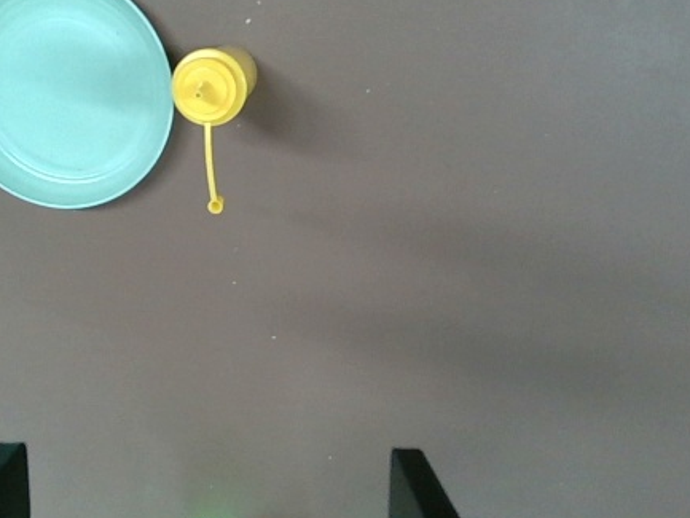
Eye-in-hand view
> How far is the plate seen at (51, 67) displaced sideways from the gripper fingers in inches?
6.3 inches left
> In the tool frame, what's the up-or-down component of the offset to the plate seen at (51, 67) from the tool axis in inches?
6.3 inches up
> how much further does the gripper need to advance to be level with the plate seen at (51, 67)
[inches]
about 15.0 inches
